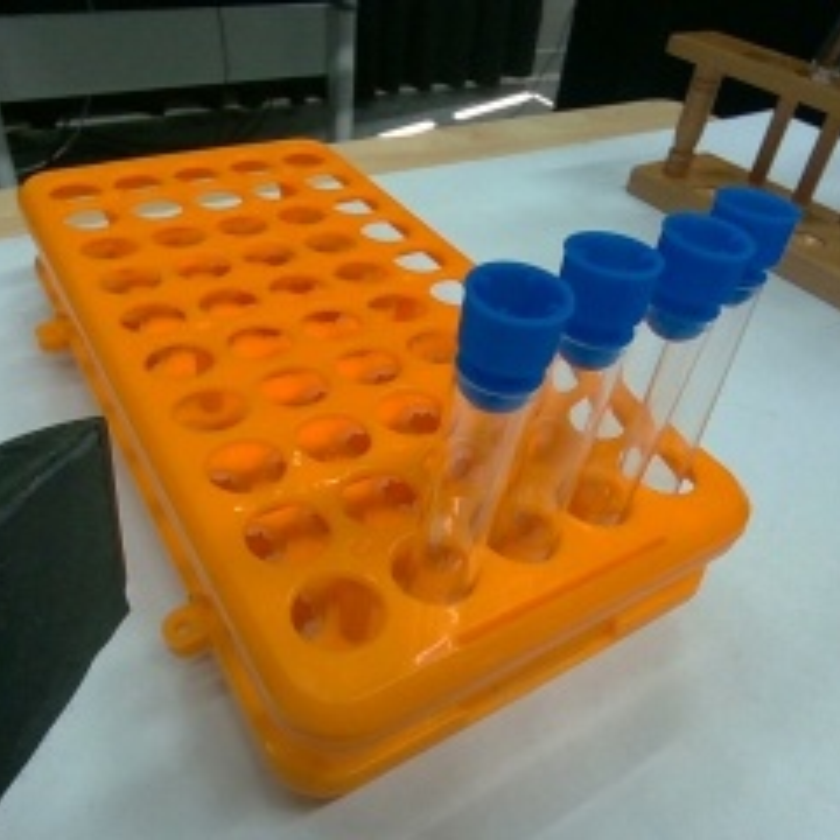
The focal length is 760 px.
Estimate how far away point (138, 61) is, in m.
1.536
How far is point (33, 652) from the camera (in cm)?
7.2
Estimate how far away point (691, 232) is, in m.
0.138
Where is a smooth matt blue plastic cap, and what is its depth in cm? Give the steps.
Pixel: (516, 295)
Edges: (498, 412), (525, 264)
Span in the image = √((525 - 498)² + (412 - 264)²) = 150 px
Actual span ≈ 2.3 cm
Depth = focal length × actual span / span in the image = 760 × 2.3 / 150 = 11.7 cm
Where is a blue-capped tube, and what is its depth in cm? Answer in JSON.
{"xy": [701, 243], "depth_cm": 13.9}
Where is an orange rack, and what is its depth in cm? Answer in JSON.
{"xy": [250, 281], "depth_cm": 23.7}
